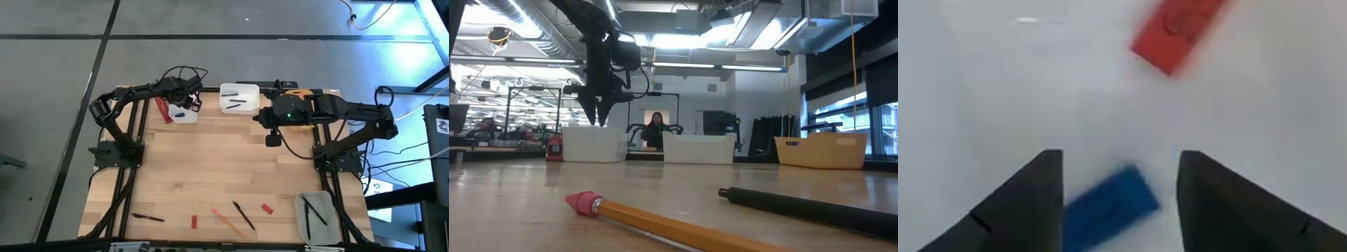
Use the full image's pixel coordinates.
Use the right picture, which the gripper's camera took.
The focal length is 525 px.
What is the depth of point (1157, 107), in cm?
19.4
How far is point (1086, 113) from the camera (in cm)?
19.9
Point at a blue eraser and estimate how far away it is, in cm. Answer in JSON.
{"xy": [1105, 210], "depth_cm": 19.2}
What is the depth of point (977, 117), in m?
0.205
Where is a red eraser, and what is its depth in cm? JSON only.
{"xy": [1194, 5], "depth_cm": 18.3}
